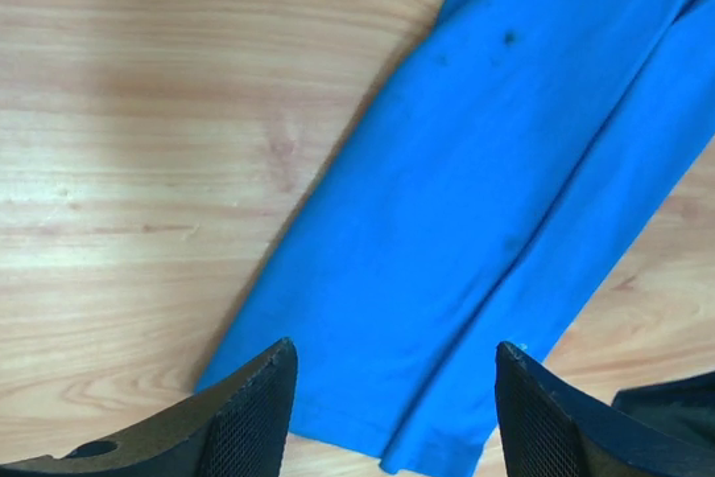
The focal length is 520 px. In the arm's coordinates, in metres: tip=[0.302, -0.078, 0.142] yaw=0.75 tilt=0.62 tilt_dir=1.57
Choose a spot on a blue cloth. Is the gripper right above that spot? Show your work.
Blue cloth: pixel (504, 168)
Where the gripper would land: (280, 226)
Gap right in the picture: about 0.130 m
Gap up in the picture: about 0.019 m
Picture right, in the arm's axes = (cos(yaw), sin(yaw)) = (cos(0.75), sin(0.75)) = (0.732, 0.682)
Picture up, in the arm's axes = (-sin(yaw), cos(yaw)) = (-0.682, 0.732)
Move = gap right * picture right + gap up * picture up = 0.130 * (0.732, 0.682) + 0.019 * (-0.682, 0.732) = (0.082, 0.103) m
New position = tip + move = (0.302, -0.078) + (0.082, 0.103) = (0.384, 0.025) m
Distance to move = sqrt(0.082^2 + 0.103^2) = 0.132 m
Lined up (within 0.02 m)? 0.132 >= 0.02, so no
